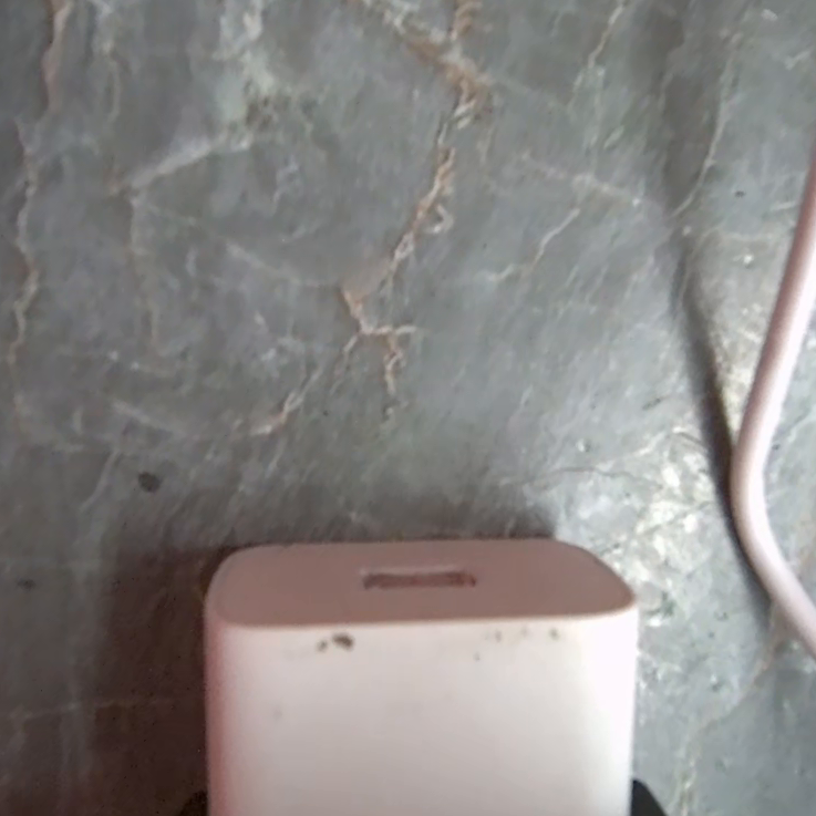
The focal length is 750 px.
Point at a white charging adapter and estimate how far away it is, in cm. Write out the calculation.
Pixel: (417, 672)
Opposite edges: (209, 806), (629, 806)
Span in the image = 629 − 209 = 420 px
Actual span ≈ 4.3 cm
Distance from the camera = focal length × actual span ÷ span in the image = 750 × 4.3 ÷ 420 = 7.7 cm
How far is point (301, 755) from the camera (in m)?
0.07
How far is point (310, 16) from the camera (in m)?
0.09
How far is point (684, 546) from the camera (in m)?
0.10
